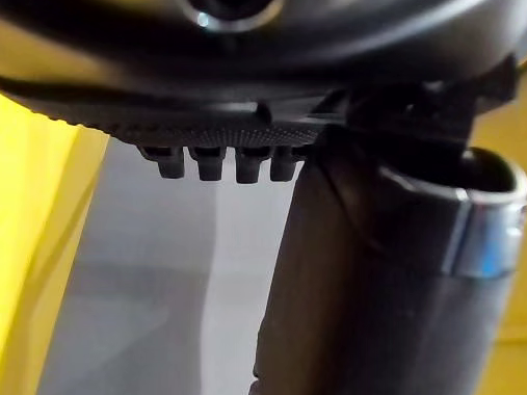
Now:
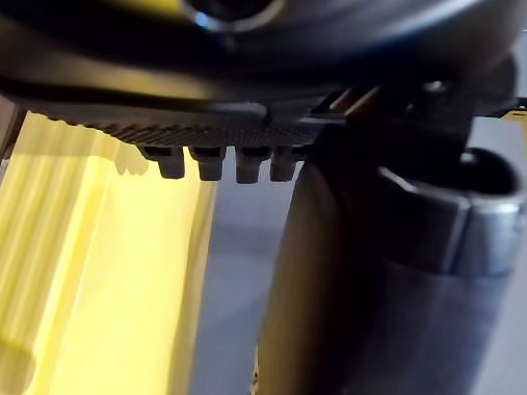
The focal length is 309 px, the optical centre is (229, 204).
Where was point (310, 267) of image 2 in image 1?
on the gripper
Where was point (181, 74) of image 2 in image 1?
moved
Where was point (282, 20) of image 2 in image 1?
on the gripper
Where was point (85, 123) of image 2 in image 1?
on the gripper
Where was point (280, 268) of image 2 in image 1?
on the gripper
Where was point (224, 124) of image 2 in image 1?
on the gripper
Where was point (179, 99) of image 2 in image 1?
on the gripper
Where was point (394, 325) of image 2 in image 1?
on the gripper
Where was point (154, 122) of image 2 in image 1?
on the gripper
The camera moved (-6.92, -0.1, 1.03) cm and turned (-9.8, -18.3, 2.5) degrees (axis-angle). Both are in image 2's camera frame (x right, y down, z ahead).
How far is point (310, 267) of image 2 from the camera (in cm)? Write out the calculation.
Match in image 1: it moves with the camera, so can't triangulate
Estimated depth ~ 6.1 cm
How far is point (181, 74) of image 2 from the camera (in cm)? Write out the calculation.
Match in image 1: it moved, so can't triangulate
Estimated depth ~ 5.0 cm
